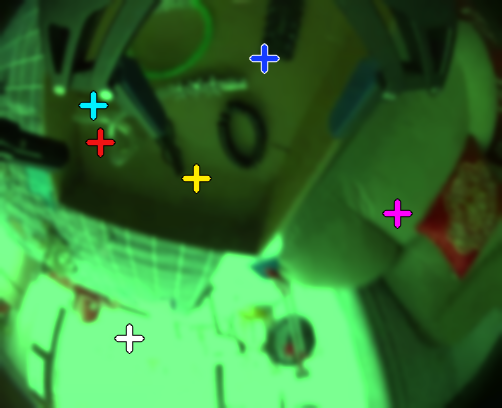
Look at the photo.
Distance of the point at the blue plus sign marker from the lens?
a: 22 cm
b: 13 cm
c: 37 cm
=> b
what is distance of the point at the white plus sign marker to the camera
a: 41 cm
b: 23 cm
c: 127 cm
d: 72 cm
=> c
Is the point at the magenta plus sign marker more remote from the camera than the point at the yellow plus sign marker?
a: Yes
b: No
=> a
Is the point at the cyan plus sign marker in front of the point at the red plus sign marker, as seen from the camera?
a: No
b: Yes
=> b
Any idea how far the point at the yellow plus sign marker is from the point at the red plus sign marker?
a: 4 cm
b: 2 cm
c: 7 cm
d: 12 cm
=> d
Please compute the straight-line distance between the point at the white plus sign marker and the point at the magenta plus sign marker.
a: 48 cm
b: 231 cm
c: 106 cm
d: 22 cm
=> b
